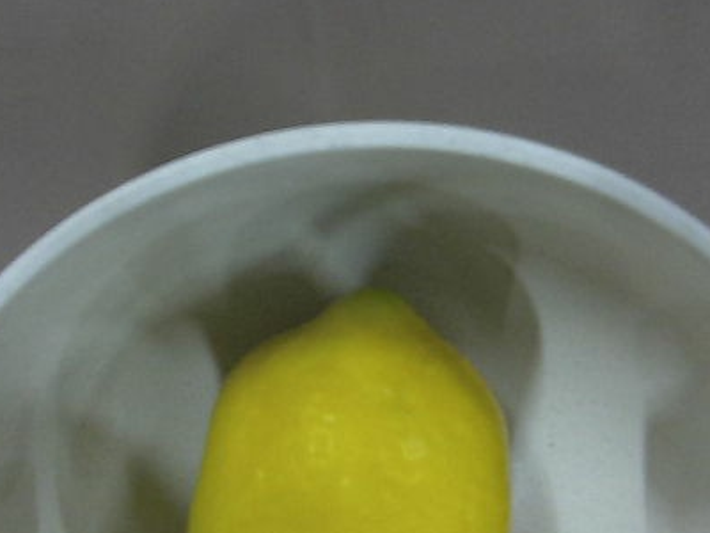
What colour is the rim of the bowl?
White or pale grey

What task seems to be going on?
Picking up or placing a lemon

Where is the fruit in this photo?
The lemon is inside the bowl.

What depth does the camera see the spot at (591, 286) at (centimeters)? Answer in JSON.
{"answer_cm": 17.3}

